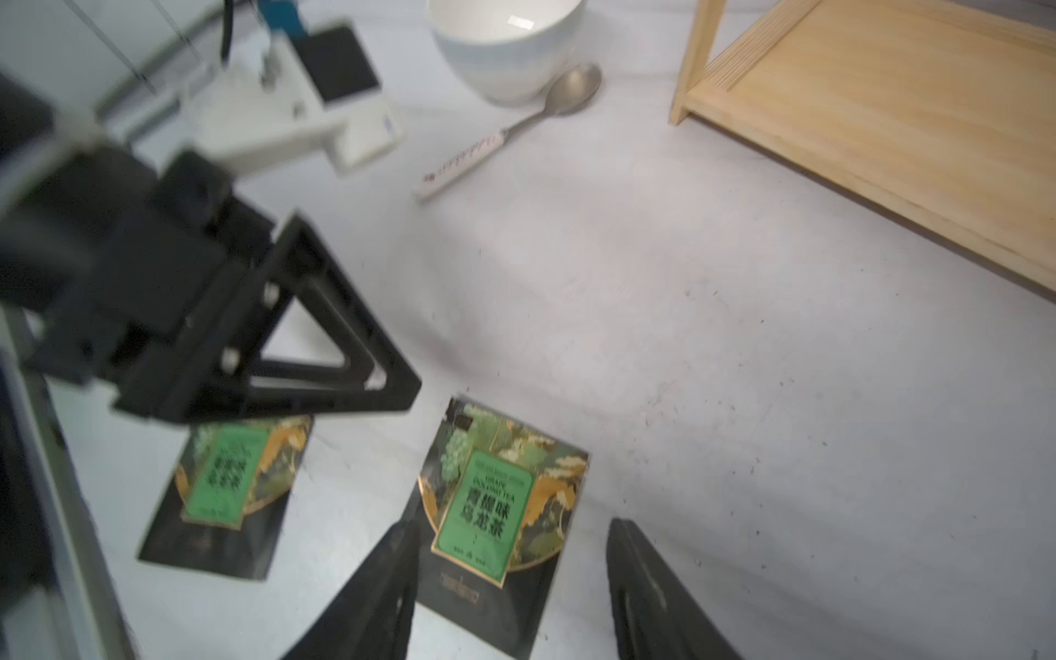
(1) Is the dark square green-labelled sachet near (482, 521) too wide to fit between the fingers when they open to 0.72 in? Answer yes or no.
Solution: yes
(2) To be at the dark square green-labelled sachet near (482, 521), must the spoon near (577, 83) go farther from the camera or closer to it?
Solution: closer
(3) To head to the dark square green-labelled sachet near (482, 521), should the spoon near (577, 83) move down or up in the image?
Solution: down
